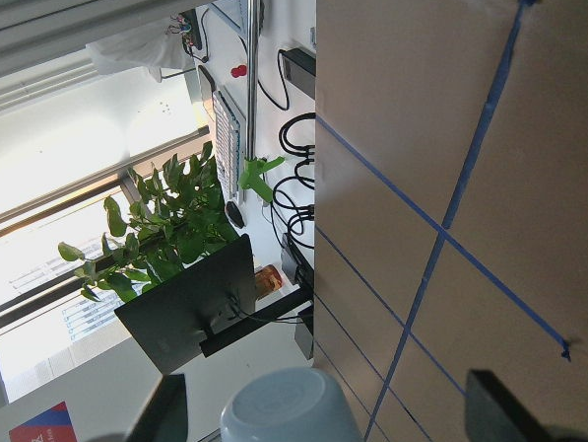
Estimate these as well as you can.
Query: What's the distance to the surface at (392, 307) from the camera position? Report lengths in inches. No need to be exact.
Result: about 27 inches
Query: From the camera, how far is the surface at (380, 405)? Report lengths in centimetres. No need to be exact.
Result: about 96 centimetres
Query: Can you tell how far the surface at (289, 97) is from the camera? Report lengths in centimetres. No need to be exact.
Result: about 83 centimetres
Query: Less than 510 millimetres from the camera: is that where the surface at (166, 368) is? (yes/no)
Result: no
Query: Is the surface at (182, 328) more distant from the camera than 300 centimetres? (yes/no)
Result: no
